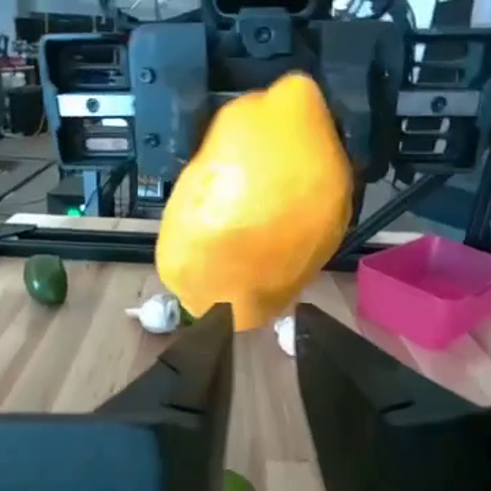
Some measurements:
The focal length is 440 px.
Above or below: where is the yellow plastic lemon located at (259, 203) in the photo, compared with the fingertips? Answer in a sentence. In the photo, the yellow plastic lemon located at (259, 203) is above the fingertips.
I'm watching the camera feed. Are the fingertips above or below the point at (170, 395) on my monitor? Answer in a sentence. In the image, the fingertips are above the point at (170, 395).
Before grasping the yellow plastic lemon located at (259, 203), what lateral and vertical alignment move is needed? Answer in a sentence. Correction is 0.2 cm left and 2.6 cm up.
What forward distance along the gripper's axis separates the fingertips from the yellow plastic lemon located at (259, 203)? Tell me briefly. 2.0 cm ahead.
